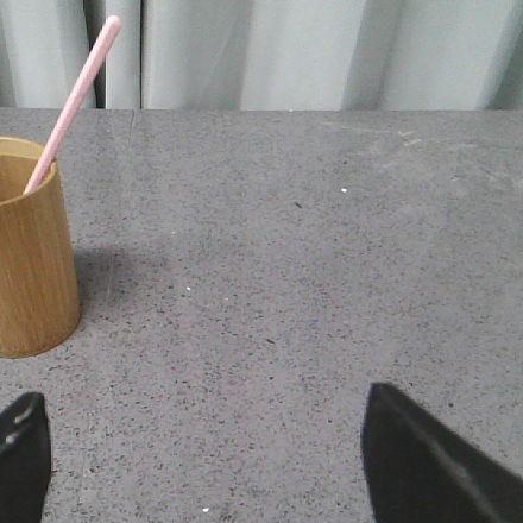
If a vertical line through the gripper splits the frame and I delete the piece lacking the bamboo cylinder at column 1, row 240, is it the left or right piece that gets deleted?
Right.
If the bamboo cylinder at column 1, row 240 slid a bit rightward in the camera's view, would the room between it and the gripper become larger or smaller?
Smaller.
